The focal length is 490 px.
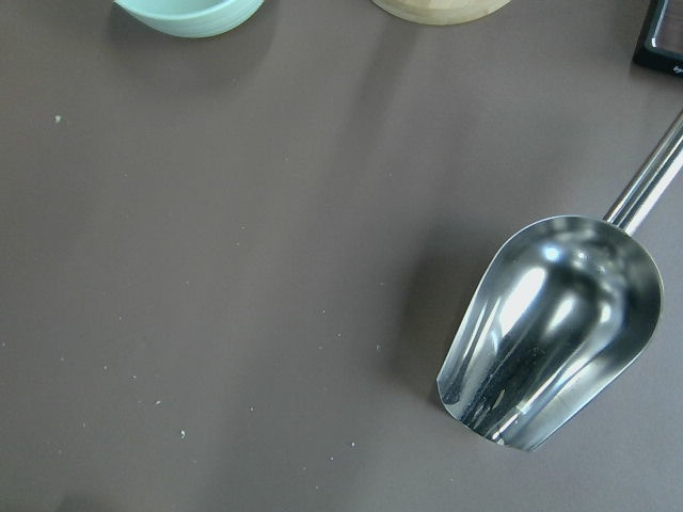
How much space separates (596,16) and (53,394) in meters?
0.465

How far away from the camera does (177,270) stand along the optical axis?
346 millimetres

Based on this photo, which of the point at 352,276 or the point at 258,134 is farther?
the point at 258,134

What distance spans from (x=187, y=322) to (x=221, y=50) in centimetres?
20.6

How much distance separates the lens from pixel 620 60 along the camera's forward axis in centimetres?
34.7

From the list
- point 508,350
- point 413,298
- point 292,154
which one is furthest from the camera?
point 292,154

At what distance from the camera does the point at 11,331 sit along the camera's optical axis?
34.9 cm

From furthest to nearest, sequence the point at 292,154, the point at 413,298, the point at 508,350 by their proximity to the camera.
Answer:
the point at 292,154, the point at 413,298, the point at 508,350

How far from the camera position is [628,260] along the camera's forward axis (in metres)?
0.281

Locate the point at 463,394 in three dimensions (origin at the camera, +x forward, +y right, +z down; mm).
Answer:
(300, 73, 85)

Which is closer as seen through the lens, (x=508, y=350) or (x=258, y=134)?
(x=508, y=350)

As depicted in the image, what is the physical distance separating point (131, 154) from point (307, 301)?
0.567 ft

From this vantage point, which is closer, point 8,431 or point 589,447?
point 589,447

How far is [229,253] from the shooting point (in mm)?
345

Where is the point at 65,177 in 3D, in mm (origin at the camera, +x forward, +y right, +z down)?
(367, -206, -57)

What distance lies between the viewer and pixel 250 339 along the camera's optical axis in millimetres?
333

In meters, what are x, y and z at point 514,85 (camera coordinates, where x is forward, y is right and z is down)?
(0.350, 0.122, -0.120)

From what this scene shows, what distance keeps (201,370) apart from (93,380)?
0.249 ft

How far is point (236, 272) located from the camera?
0.342m

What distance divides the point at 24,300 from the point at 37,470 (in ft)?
0.384

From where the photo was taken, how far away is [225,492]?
1.036 feet

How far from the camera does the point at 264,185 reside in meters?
0.352

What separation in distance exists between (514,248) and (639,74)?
0.170 meters
